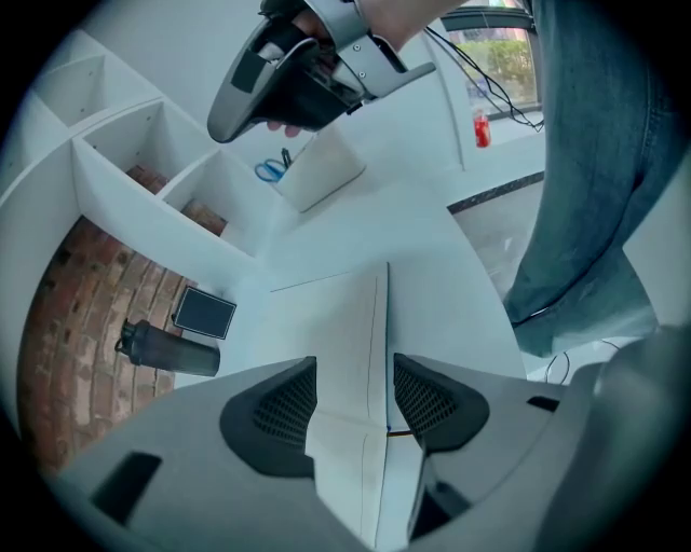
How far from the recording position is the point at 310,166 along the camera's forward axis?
25.3 cm

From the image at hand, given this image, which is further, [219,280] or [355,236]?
[219,280]

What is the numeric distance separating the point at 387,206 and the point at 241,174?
0.455 m

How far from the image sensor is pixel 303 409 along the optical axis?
74 millimetres

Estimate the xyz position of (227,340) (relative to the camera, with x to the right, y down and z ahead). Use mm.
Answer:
(-268, 141, 294)

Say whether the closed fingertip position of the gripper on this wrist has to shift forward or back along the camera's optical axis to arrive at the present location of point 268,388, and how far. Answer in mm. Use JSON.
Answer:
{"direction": "back", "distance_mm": 55}

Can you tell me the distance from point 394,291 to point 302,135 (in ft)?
2.615

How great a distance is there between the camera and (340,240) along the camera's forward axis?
230 mm

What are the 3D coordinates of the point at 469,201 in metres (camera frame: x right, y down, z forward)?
(0.763, -0.483, 0.860)

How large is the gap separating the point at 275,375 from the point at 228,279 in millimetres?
423

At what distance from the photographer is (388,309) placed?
153mm

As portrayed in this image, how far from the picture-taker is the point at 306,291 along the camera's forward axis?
219 mm

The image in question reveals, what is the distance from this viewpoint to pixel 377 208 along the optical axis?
0.220 meters

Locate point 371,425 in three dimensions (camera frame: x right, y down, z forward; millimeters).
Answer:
(19, 128, 110)

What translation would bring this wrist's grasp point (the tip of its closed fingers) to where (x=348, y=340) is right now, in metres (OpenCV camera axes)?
(-0.010, 0.011, 0.048)

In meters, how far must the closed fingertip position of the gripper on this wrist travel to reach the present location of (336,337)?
0.061

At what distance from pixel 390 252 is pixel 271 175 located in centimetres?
31.3

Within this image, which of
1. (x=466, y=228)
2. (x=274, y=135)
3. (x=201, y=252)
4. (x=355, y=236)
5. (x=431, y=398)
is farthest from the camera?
(x=466, y=228)

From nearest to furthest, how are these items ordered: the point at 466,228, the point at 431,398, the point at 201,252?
1. the point at 431,398
2. the point at 201,252
3. the point at 466,228

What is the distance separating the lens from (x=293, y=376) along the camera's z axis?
0.225 feet

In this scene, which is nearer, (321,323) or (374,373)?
(374,373)

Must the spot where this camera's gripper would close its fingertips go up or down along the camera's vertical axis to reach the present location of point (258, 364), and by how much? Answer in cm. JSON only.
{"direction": "down", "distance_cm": 8.1}

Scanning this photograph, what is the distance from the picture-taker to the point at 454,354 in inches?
4.27

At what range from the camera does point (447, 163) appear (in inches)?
27.15

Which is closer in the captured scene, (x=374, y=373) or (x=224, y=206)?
(x=374, y=373)

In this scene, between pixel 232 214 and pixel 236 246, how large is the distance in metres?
0.118

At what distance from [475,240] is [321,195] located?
0.952 metres
